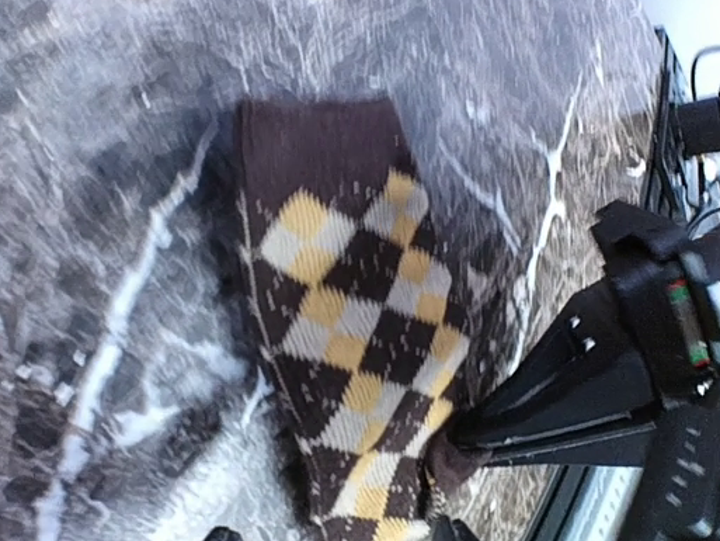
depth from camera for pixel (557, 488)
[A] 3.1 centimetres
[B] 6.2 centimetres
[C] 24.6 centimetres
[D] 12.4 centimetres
C
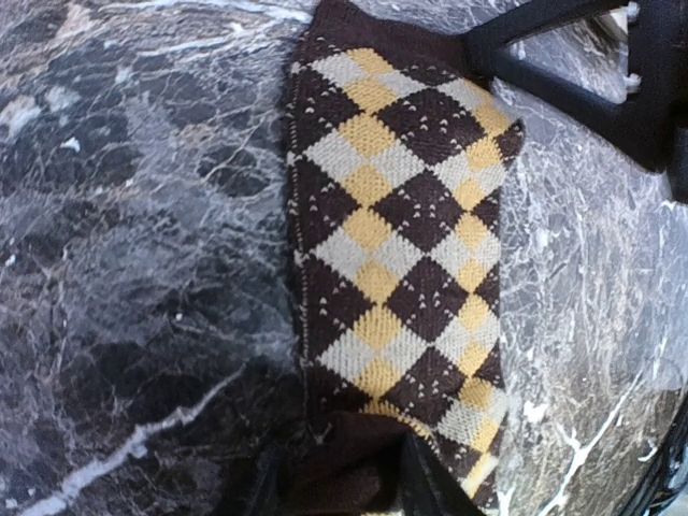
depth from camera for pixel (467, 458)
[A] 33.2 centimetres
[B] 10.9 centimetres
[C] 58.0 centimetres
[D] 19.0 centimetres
B
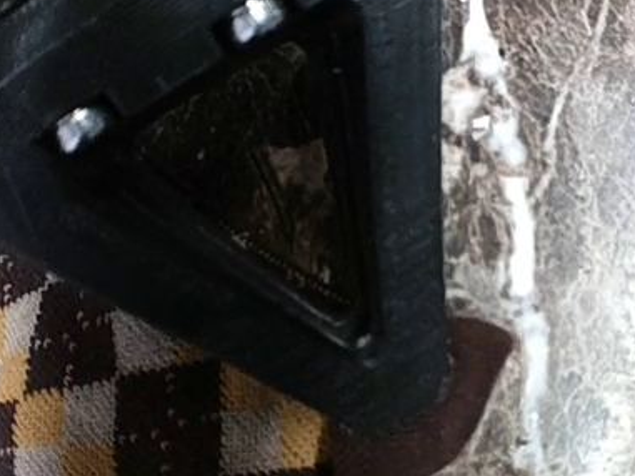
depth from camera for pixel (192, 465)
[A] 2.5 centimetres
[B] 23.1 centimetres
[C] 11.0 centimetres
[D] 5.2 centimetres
C
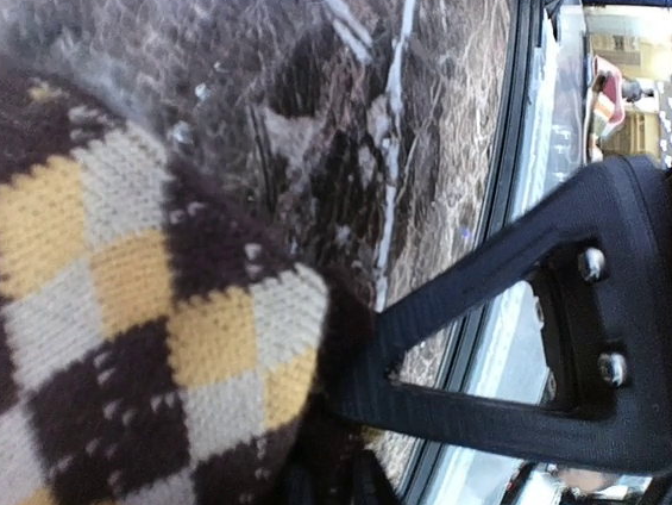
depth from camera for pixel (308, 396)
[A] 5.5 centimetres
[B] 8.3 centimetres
B
